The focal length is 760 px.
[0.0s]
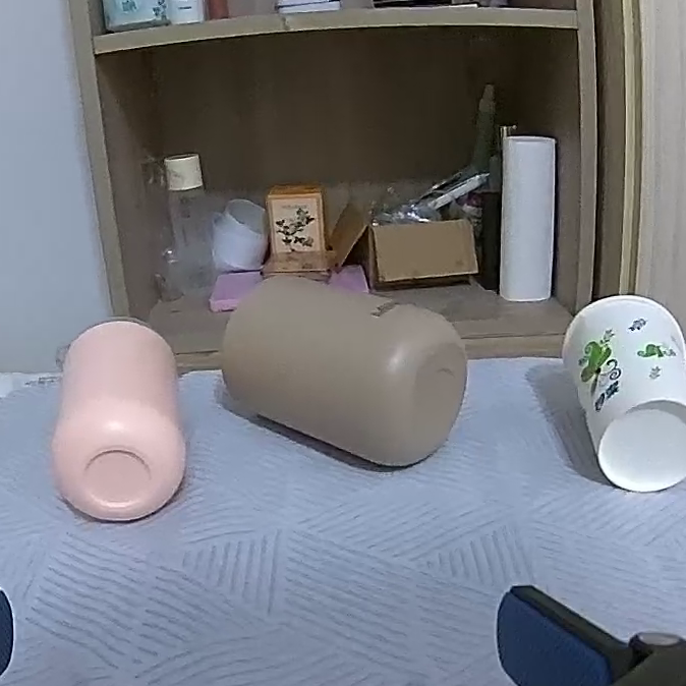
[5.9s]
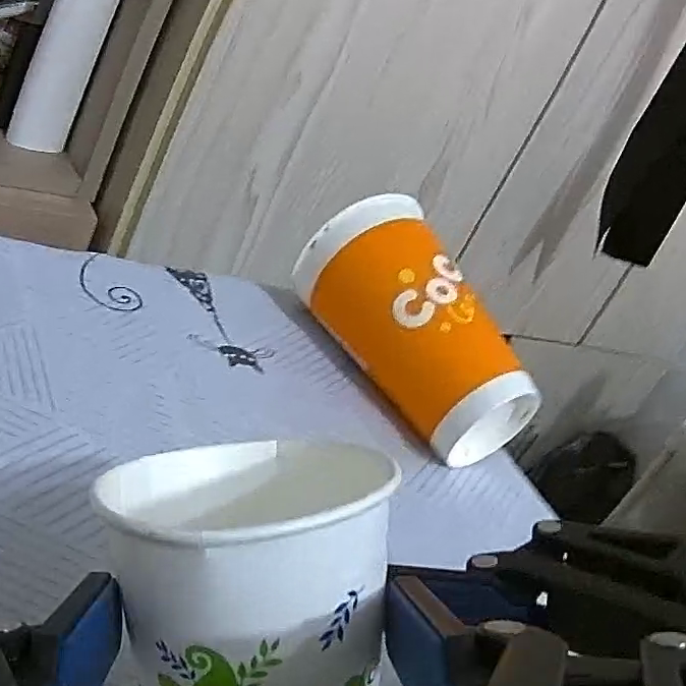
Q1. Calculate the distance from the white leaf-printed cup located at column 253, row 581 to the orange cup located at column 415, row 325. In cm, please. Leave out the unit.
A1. 26.9

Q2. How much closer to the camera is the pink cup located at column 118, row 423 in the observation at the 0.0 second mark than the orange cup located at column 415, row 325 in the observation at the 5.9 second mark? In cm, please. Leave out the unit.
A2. 5.6

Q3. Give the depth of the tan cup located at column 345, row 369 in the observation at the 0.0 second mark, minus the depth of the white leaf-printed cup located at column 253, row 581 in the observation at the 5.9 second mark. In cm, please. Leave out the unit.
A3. 21.1

